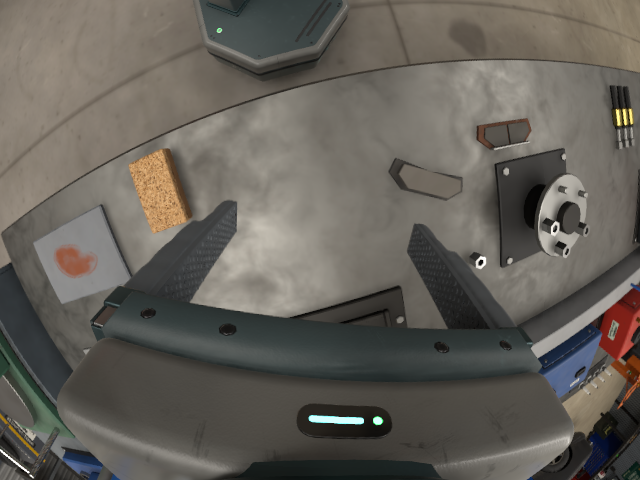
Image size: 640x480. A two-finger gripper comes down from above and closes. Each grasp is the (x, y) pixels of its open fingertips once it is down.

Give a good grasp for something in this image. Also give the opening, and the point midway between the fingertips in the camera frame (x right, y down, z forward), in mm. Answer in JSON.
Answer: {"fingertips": [[503, 114], [509, 151]], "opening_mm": 64, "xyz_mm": [317, -181, 398]}

